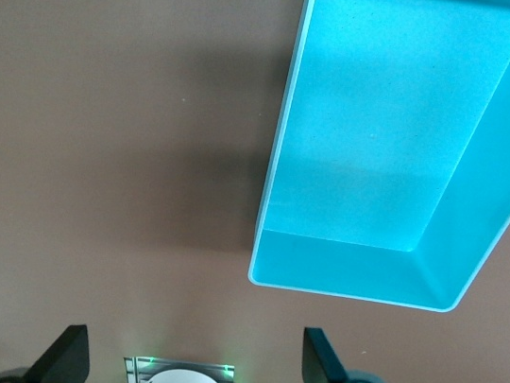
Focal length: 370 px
1. Is the separation between the turquoise bin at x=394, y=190 and the tool tip below 0.5 m?
(A) Yes (B) No
(A)
